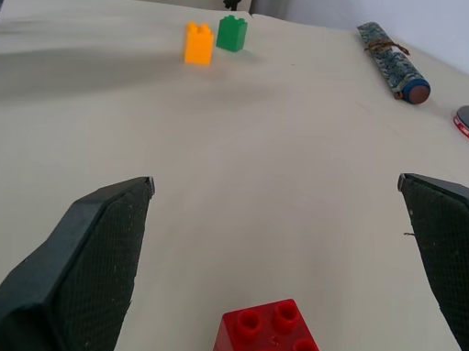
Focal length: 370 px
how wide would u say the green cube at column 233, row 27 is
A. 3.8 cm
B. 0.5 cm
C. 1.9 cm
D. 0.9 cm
A.
